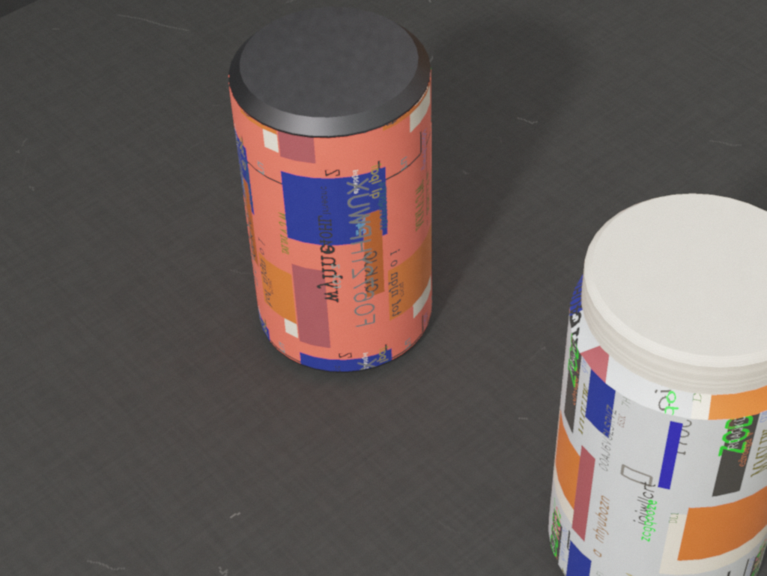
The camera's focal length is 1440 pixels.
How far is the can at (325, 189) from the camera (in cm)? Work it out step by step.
Physical span ~ 6.4 cm
Edge pixels: (243, 190), (431, 189)
Apparent span = sqrt((431 - 243)**2 + (190 - 189)**2) = 188 px
Distance = focal length * physical span / apparent span = 1440 * 6.4 / 188 = 49.0 cm
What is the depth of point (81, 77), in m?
0.66
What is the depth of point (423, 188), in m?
0.49
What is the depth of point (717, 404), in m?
0.38
